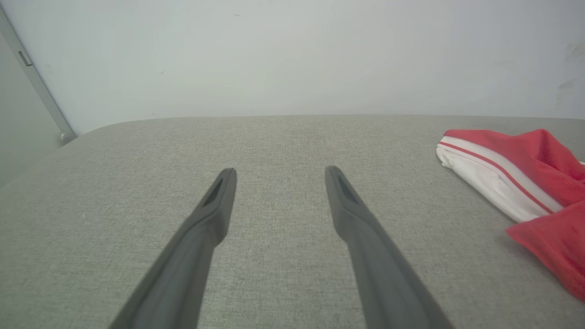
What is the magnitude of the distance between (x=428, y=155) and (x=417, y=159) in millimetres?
22

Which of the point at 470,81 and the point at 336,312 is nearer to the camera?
the point at 336,312

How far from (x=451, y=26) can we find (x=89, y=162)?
0.73 m

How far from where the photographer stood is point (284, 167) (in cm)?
26.8

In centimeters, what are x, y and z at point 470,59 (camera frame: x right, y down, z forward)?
(43.9, -24.0, 52.0)

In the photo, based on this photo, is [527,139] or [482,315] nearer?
[482,315]

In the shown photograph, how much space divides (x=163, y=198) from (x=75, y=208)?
9.4cm

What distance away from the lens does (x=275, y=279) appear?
16.2 centimetres

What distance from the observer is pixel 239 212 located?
0.694 feet

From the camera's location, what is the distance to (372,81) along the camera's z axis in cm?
55.7

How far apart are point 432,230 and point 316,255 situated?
10.6cm

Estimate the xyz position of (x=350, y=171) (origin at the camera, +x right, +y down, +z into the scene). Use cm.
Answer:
(7.0, 1.5, 25.8)

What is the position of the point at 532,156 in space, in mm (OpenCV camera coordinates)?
(222, -1, 191)

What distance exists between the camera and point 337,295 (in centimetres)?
15.3

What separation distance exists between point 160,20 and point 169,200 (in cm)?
47.5

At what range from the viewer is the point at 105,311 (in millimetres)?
147

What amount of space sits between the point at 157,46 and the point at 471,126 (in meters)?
0.68

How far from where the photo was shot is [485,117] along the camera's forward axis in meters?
0.40

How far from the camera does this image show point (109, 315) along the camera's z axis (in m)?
0.14

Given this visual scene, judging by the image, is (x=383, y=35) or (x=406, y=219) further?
(x=383, y=35)

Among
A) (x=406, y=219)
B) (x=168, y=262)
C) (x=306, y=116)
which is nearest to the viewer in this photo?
(x=168, y=262)

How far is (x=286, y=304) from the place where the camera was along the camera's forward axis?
0.15m

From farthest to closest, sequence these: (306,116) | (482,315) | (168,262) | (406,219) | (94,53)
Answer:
1. (94,53)
2. (306,116)
3. (406,219)
4. (482,315)
5. (168,262)
